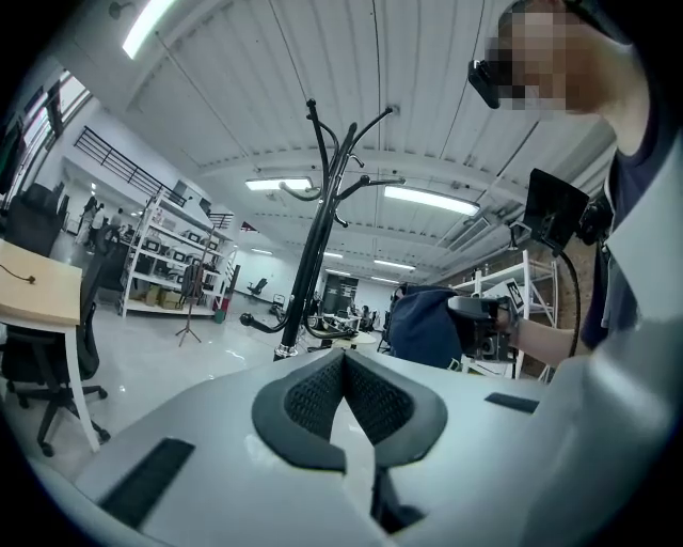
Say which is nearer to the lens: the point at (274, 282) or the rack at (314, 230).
rack at (314, 230)
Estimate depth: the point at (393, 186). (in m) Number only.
1.67
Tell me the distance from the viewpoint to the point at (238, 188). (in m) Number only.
2.80
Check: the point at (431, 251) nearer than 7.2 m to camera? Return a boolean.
true
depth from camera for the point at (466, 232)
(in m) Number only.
2.20
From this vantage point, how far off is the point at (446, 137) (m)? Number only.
1.16
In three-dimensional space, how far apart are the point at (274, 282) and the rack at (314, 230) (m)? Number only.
4.76
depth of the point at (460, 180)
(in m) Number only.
1.43
